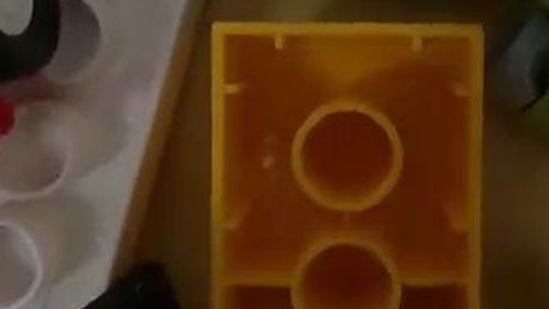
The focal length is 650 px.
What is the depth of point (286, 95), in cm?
8.0
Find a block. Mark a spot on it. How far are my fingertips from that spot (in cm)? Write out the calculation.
Where the fingertips would meet: pixel (370, 303), depth ≈ 9.5 cm
Block: pixel (347, 127), depth ≈ 7.7 cm
Ahead = object depth − fingertip depth = 7.7 − 9.5 = -1.8 cm
Right of the fingertips ≈ -0.3 cm
Down from the fingertips ≈ -2.7 cm
Total distance = √(ahead² + right² + down²) = √((-1.8)² + (-0.3)² + (-2.7)²) = 3.3 cm
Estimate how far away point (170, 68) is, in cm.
9.3
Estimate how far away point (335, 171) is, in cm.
7.6
